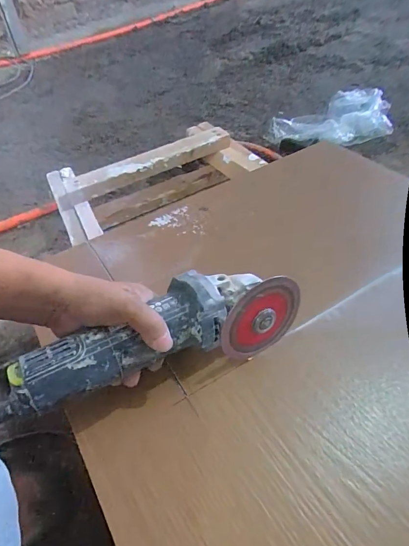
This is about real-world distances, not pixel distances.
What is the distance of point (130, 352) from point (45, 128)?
0.924 metres

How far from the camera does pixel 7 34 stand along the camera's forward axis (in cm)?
135.9

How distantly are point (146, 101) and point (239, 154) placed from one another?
52.0 centimetres

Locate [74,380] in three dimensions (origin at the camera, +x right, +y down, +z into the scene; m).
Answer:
(-0.111, 0.092, 0.304)

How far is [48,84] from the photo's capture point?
123.0cm

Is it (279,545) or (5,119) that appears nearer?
(279,545)

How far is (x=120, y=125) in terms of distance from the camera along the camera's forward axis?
1.003 m

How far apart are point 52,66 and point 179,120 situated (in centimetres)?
58.7

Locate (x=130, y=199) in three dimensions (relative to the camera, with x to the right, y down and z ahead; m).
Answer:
(-0.160, -0.157, 0.773)

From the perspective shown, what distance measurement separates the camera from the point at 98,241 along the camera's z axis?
1.762 feet

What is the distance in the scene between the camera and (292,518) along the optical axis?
291 millimetres

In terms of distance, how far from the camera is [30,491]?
1.381 ft

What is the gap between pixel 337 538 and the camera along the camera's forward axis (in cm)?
28.2

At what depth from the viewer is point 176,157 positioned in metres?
0.727

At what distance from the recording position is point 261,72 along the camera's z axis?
1.175 metres

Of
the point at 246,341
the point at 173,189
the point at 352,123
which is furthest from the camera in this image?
the point at 352,123

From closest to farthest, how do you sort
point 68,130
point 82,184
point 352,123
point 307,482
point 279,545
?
point 279,545 < point 307,482 < point 82,184 < point 352,123 < point 68,130

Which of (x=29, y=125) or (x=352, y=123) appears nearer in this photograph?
(x=352, y=123)

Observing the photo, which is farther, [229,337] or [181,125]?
[181,125]

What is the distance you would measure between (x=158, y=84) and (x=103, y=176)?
2.146 ft

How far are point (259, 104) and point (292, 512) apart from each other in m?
1.064

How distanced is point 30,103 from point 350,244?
106.3 centimetres

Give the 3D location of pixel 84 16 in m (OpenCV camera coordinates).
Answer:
(-0.493, -1.046, 1.493)
